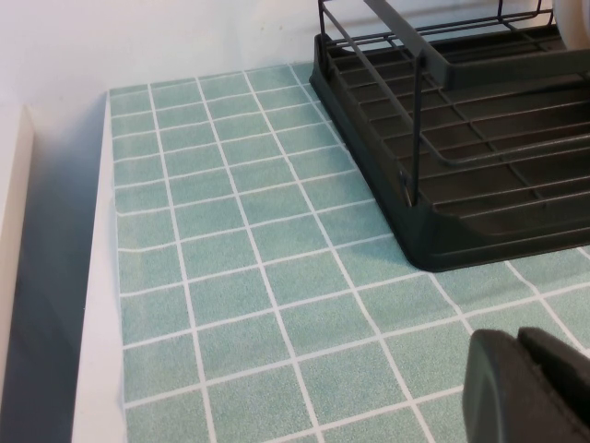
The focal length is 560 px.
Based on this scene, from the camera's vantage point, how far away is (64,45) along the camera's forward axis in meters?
0.568

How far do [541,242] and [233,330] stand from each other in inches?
9.10

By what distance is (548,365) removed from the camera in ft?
0.316

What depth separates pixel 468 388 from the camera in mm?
116

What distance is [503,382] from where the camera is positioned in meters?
0.091

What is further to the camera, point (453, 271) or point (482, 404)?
point (453, 271)

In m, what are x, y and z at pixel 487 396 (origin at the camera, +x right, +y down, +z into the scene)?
(0.034, 0.030, 0.100)

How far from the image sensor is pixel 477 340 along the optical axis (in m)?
0.110

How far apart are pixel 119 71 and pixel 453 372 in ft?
1.508

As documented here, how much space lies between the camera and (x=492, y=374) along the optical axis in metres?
0.097

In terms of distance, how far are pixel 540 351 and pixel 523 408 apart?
0.022 meters

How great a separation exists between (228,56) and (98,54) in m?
0.135

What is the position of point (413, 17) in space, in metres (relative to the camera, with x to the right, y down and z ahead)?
(0.129, -0.234, 0.629)

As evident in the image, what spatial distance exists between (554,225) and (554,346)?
335 mm

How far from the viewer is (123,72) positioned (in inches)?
23.69

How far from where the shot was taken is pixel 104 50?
583mm

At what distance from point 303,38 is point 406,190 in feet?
0.995

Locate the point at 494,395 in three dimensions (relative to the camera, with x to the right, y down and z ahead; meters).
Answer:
(0.033, 0.028, 0.094)

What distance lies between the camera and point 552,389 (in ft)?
0.293
